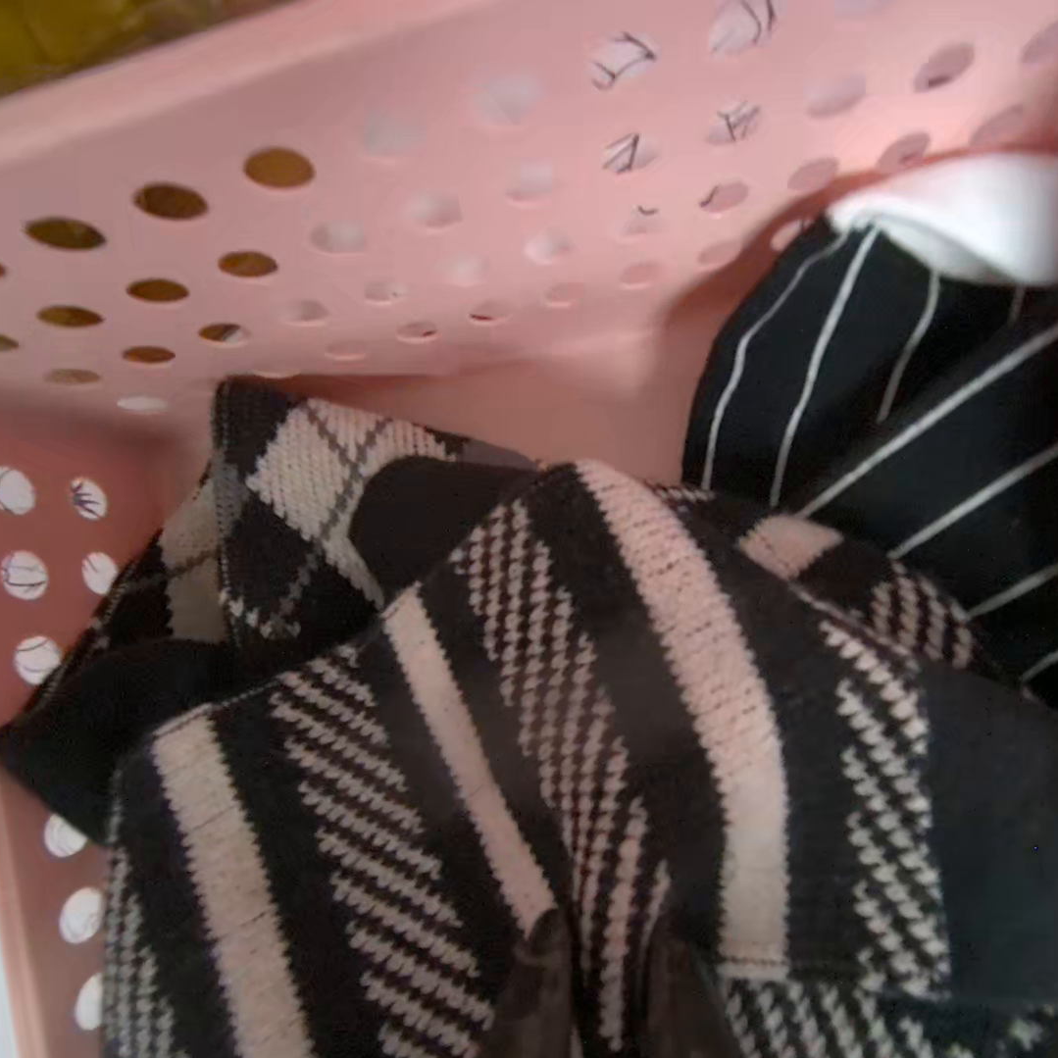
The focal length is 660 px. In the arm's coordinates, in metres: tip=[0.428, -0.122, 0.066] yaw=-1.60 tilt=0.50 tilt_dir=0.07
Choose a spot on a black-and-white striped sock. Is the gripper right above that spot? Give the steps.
Black-and-white striped sock: pixel (623, 714)
Spot straight below the gripper: (615, 949)
Error right in the picture: about 0.002 m
Error up in the picture: about 0.033 m
Picture right, in the arm's axes = (cos(yaw), sin(yaw)) = (cos(-1.60), sin(-1.60)) = (-0.029, -1.000)
Picture up, in the arm's axes = (-sin(yaw), cos(yaw)) = (1.000, -0.029)
Move = error right * picture right + error up * picture up = 0.002 * (-0.029, -1.000) + 0.033 * (1.000, -0.029) = (0.033, -0.003) m
Target = tip + move = (0.428, -0.122) + (0.033, -0.003) = (0.461, -0.125) m
Length of the move = sqrt(0.033^2 + (-0.003)^2) = 0.033 m
Lined up (within 0.02 m)? 0.033 >= 0.02, so no
